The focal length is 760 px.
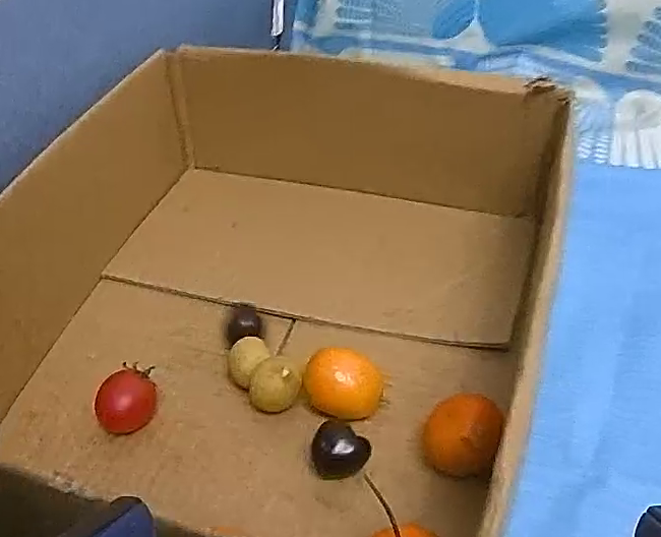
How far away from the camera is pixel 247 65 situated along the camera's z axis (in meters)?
0.51

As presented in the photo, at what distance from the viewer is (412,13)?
742 mm

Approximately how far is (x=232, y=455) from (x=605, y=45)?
53.8 centimetres

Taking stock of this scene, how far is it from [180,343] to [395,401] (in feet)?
0.43

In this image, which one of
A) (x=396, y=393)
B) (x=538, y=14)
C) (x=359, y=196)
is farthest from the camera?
(x=538, y=14)

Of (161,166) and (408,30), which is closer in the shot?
(161,166)

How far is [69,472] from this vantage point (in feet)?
1.21

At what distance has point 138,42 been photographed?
560 millimetres

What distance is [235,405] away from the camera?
1.320 feet

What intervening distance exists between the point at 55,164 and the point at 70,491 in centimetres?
24.2

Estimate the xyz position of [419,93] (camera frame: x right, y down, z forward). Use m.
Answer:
(0.056, -0.114, 0.482)

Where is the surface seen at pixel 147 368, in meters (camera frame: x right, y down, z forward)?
(-0.105, 0.056, 0.426)

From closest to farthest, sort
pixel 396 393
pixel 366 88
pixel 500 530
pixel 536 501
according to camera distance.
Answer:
1. pixel 500 530
2. pixel 536 501
3. pixel 396 393
4. pixel 366 88

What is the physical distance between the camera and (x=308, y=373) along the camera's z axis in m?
0.38

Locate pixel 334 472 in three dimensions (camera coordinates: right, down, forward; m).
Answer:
(0.001, 0.097, 0.355)

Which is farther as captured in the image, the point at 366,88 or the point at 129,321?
the point at 366,88

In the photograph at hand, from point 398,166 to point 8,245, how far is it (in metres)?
0.26

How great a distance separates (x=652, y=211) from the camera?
0.56 m

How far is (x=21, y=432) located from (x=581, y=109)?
546 mm

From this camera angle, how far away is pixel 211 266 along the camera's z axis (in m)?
0.49

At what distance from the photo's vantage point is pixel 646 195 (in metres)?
0.57

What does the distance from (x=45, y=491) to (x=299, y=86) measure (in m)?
0.34

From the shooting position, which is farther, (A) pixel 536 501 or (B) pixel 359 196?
(B) pixel 359 196
